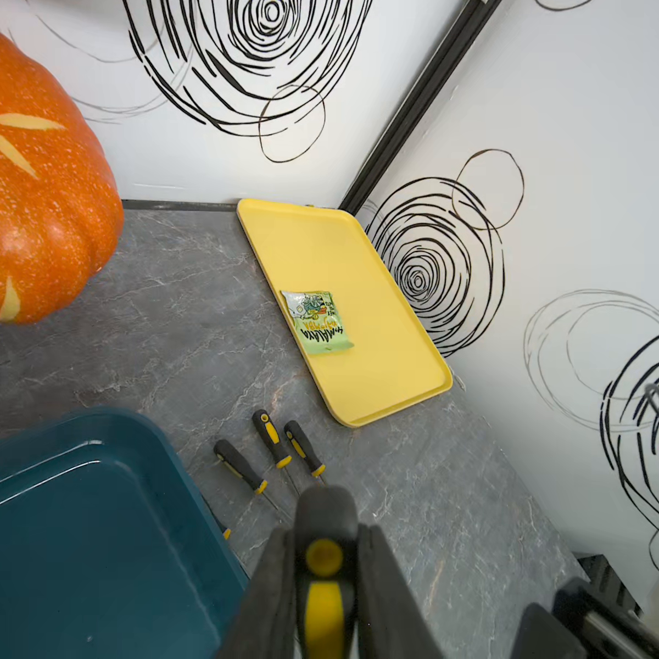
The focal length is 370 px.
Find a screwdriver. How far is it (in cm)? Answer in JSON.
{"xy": [227, 451], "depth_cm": 35.3}
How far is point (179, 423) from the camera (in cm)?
36.3
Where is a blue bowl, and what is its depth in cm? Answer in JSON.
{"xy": [48, 547], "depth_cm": 26.2}
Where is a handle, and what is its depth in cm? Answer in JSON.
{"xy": [263, 424], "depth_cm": 39.2}
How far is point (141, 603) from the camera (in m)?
0.272
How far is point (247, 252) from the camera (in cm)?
54.7
